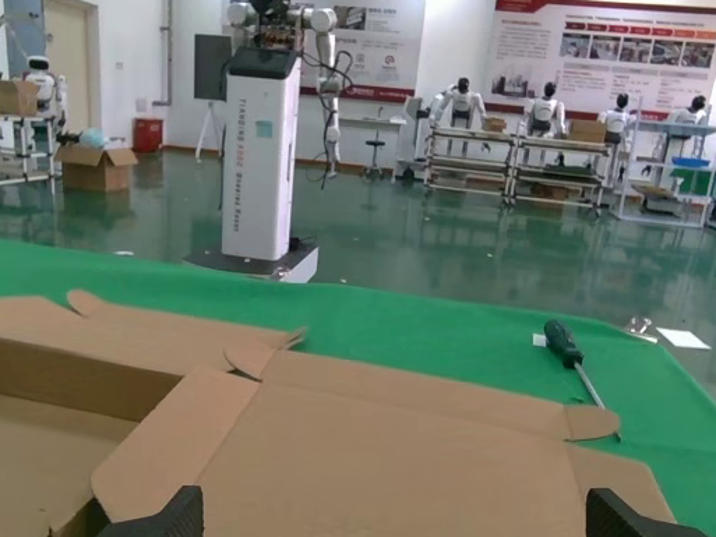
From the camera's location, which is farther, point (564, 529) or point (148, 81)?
point (148, 81)

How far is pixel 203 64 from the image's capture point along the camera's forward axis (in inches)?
253.70

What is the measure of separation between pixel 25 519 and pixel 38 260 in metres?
0.592

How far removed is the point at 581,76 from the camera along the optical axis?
6.194m

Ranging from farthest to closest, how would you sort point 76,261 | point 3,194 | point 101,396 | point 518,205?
1. point 518,205
2. point 3,194
3. point 76,261
4. point 101,396

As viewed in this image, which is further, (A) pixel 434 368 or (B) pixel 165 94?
(B) pixel 165 94

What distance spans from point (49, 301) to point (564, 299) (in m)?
3.182

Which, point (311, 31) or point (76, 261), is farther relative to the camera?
point (311, 31)

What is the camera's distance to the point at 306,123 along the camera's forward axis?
6.349 metres

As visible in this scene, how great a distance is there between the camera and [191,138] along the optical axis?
7.081 m

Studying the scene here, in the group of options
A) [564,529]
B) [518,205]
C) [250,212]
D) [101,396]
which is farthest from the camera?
[518,205]

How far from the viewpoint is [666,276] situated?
399.1 centimetres

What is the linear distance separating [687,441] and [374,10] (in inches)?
258.05

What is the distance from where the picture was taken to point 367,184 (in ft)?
20.466

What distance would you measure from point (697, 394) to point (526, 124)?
5.858 metres

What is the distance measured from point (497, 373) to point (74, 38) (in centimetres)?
672.1

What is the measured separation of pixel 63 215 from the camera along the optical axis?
163.65 inches

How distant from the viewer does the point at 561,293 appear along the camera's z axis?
3444 millimetres

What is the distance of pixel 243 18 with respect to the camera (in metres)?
2.460

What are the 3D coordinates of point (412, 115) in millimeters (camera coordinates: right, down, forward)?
(629, -1779, 6359)

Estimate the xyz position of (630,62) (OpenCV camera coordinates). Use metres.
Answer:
(3.026, -2.299, 6.077)

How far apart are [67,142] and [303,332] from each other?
5.268m

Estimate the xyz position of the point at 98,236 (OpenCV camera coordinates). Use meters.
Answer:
(-1.797, -0.222, 3.756)
